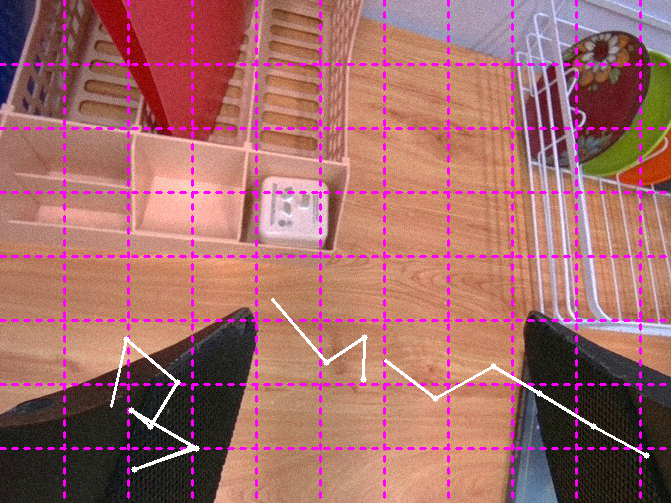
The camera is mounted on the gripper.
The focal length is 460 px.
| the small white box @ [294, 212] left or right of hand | Left. |
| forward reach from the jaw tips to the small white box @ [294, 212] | 199 mm. |
